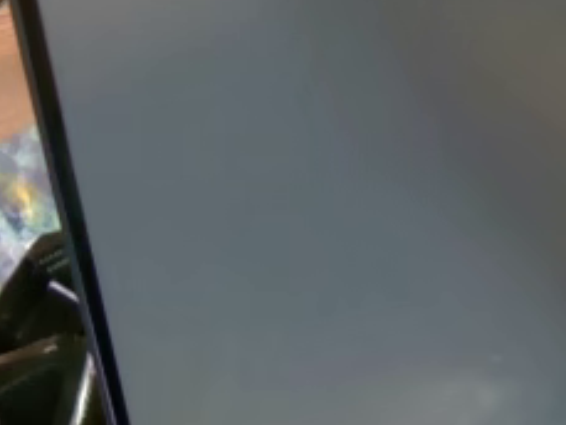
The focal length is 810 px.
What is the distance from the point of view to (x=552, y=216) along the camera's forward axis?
6.5 cm

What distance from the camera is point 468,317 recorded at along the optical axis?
7.0 centimetres

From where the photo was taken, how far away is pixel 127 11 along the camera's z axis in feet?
0.215

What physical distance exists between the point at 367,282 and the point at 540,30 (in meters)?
0.026

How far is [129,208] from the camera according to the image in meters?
0.072

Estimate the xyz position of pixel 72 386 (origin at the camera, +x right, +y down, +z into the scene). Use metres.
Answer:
(-0.096, 0.082, 0.398)

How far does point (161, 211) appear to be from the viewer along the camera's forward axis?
0.071m

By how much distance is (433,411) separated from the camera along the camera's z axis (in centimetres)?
7.5

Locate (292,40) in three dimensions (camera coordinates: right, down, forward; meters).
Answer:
(0.001, -0.013, 0.064)

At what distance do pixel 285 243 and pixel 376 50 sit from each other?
0.019 metres

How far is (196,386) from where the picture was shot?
0.078m

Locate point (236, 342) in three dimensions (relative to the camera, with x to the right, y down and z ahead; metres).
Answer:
(-0.004, 0.012, 0.075)

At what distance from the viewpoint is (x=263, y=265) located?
0.072 m

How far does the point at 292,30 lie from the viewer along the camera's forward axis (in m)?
0.063

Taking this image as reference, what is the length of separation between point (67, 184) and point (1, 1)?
0.573 m
